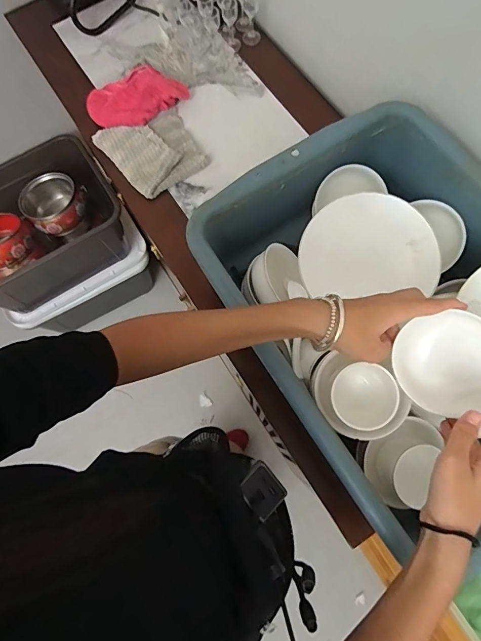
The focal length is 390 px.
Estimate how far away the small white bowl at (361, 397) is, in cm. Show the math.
Edge pixels: (330, 397), (400, 397)
Physical span: about 8.9 cm
Span in pixels = 400 - 330 = 70 px
Distance = focal length * physical span / span in pixels = 390 * 8.9 / 70 = 49.6 cm
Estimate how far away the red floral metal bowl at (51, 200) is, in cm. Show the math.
Edge pixels: (17, 204), (86, 204)
Physical span: about 20.3 cm
Span in pixels = 86 - 17 = 69 px
Distance = focal length * physical span / span in pixels = 390 * 20.3 / 69 = 114.7 cm
